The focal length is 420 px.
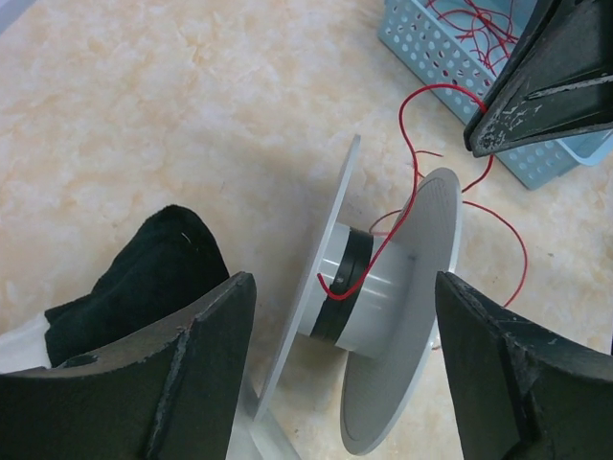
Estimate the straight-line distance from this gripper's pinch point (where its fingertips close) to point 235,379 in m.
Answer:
0.049

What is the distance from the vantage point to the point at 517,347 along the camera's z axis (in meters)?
0.078

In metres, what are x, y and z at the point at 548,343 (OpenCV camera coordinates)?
(0.050, 0.023, 0.081)

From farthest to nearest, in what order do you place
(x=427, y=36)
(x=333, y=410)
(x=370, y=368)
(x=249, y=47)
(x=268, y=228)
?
1. (x=249, y=47)
2. (x=427, y=36)
3. (x=268, y=228)
4. (x=333, y=410)
5. (x=370, y=368)

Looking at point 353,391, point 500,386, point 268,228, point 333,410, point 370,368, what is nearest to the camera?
point 500,386

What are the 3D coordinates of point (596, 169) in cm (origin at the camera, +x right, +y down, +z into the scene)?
(36.0, -7.6, 47.9)

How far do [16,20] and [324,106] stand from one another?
0.330m

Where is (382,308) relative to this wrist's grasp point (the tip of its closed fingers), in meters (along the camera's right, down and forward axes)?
(0.033, 0.028, 0.101)

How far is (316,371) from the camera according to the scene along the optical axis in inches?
14.32

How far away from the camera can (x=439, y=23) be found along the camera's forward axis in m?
0.414

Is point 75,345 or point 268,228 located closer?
point 75,345

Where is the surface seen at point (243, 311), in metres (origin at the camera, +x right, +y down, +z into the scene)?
(-0.020, 0.027, 0.137)

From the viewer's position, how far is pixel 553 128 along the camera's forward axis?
19.8 cm

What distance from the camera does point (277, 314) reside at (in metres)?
0.377

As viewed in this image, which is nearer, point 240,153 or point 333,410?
point 333,410

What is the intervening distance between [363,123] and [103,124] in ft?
0.871

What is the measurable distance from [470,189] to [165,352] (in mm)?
427

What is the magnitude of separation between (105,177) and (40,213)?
61 millimetres

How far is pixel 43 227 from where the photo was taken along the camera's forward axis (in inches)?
15.04

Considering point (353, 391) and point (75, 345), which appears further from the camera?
point (353, 391)

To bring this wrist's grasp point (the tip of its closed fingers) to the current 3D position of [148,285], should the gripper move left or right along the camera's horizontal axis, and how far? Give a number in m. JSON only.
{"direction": "left", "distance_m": 0.106}

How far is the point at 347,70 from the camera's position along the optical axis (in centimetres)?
48.5

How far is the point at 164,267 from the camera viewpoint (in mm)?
267

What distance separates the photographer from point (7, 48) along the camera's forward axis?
1.447 feet

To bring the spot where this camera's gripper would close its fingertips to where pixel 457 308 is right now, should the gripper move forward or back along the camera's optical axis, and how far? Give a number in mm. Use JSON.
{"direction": "back", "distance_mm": 31}

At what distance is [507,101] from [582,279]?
13.00 inches

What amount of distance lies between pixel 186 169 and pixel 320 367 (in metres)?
0.228
